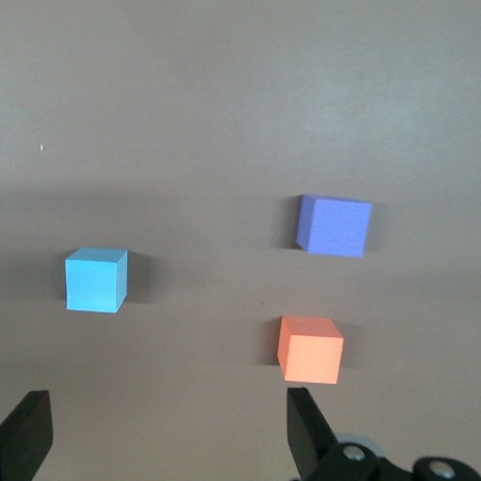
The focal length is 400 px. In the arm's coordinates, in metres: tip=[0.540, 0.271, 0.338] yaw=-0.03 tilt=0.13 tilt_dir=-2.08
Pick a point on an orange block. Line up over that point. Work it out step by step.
Orange block: at (309, 341)
Spot straight below the gripper: (200, 234)
Error right in the image ~ 0.127 m
Error up in the image ~ -0.115 m
Image right, in the arm's axes = (cos(yaw), sin(yaw)) = (cos(-0.03), sin(-0.03)) = (1.000, -0.030)
Image up, in the arm's axes = (-sin(yaw), cos(yaw)) = (0.030, 1.000)
Move = error right * image right + error up * image up = 0.127 * (1.000, -0.030) + (-0.115) * (0.030, 1.000) = (0.124, -0.119) m
Goal = tip + move = (0.540, 0.271) + (0.124, -0.119) = (0.664, 0.152) m
Distance to move = sqrt(0.124**2 + (-0.119)**2) = 0.172 m
Lined up before the move (within 0.02 m)? 0.172 >= 0.02, so no
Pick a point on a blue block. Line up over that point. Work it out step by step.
Blue block: at (95, 271)
Spot straight below the gripper: (200, 234)
Error right in the image ~ -0.115 m
Error up in the image ~ -0.029 m
Image right, in the arm's axes = (cos(yaw), sin(yaw)) = (cos(-0.03), sin(-0.03)) = (1.000, -0.030)
Image up, in the arm's axes = (-sin(yaw), cos(yaw)) = (0.030, 1.000)
Move = error right * image right + error up * image up = -0.115 * (1.000, -0.030) + (-0.029) * (0.030, 1.000) = (-0.116, -0.026) m
Goal = tip + move = (0.540, 0.271) + (-0.116, -0.026) = (0.424, 0.245) m
Distance to move = sqrt((-0.116)**2 + (-0.026)**2) = 0.119 m
Lined up before the move (within 0.02 m)? 0.119 >= 0.02, so no
